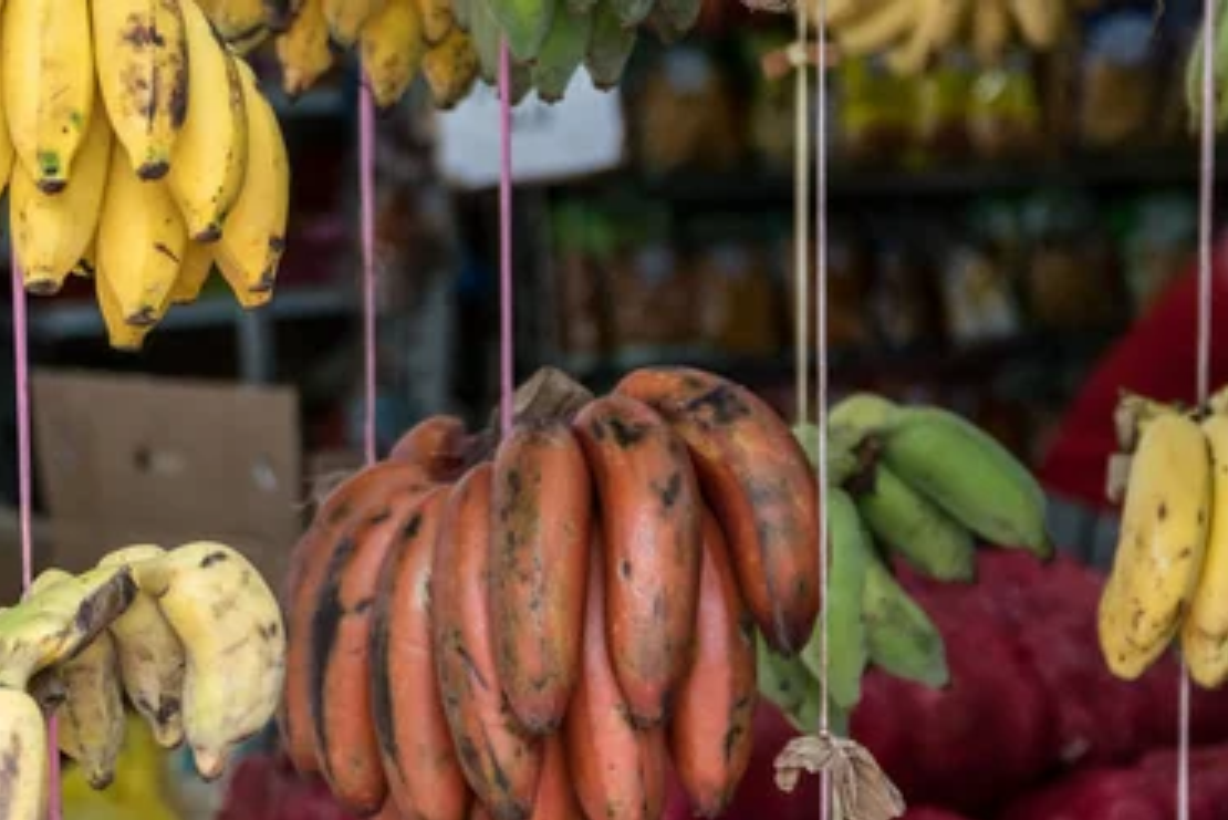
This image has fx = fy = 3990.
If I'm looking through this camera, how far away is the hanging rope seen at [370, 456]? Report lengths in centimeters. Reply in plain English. The distance between the lens and the hanging rope seen at [370, 456] is 207.8 centimeters.
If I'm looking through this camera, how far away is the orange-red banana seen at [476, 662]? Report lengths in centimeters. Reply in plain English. The distance between the lens and the orange-red banana seen at [476, 662] is 179.4 centimeters.
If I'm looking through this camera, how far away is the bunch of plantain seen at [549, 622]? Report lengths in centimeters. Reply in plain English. The distance between the lens and the bunch of plantain seen at [549, 622] is 176.6 centimeters.
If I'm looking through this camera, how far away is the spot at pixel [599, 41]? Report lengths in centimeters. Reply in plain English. The distance between the lens and the spot at pixel [599, 41] is 188.8 centimeters.
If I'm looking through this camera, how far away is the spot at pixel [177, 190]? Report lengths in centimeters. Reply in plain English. The distance between the lens and the spot at pixel [177, 190] is 163.8 centimeters.
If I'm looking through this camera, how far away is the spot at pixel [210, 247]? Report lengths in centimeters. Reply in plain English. The distance between the lens and the spot at pixel [210, 247] is 167.1 centimeters.
